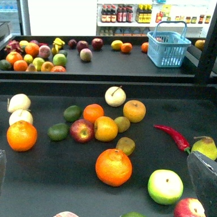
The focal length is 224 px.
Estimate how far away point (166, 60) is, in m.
1.50
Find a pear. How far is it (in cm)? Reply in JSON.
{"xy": [205, 147], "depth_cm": 66.2}
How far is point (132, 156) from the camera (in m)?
0.71
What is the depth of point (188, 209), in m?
0.48
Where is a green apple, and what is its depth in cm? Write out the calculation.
Position in the image: (165, 185)
Edges: (147, 187), (183, 187)
Span in the image = 183 − 147 = 36 px
Actual span ≈ 8.5 cm
Depth = focal length × actual span ÷ span in the image = 224 × 8.5 ÷ 36 = 52.9 cm
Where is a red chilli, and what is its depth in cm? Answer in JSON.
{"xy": [180, 141], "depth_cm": 74.6}
